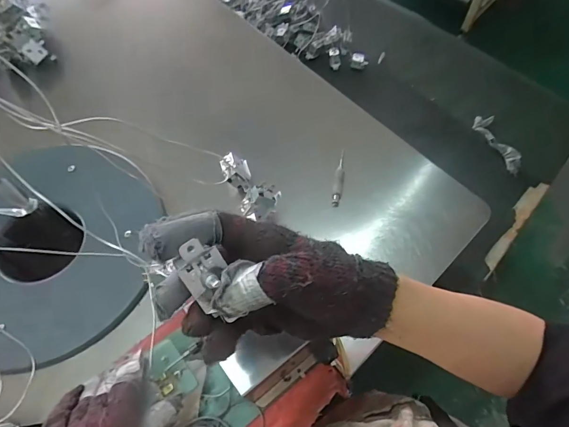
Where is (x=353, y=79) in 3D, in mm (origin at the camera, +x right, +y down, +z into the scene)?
(194, -375, 1049)

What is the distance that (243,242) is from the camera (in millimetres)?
271

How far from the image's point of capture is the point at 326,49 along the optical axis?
103.8 centimetres

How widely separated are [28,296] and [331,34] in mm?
914

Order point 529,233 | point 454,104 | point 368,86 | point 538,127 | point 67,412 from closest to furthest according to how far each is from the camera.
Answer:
point 67,412 < point 538,127 < point 454,104 < point 368,86 < point 529,233

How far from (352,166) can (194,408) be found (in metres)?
0.410

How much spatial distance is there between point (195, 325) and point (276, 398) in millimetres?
224

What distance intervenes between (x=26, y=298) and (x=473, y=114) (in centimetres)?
97.2

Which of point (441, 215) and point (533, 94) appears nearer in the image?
point (441, 215)

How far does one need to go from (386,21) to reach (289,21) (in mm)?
268

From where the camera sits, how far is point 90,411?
0.344 m

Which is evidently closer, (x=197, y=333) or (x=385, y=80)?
(x=197, y=333)

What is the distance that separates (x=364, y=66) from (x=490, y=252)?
588 mm

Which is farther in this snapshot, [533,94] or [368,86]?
[368,86]

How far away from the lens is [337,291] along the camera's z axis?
0.813ft

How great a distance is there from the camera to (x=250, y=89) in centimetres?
71.4

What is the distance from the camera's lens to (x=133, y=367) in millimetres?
383

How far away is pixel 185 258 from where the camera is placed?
246mm

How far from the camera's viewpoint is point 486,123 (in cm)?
90.1

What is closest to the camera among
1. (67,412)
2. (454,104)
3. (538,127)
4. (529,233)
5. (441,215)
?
(67,412)

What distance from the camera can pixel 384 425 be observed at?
16.38 inches

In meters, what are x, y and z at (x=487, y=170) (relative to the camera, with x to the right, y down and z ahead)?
(0.482, -0.103, 0.862)

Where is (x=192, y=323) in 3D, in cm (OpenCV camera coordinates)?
(-6.3, 7.6, 26.9)
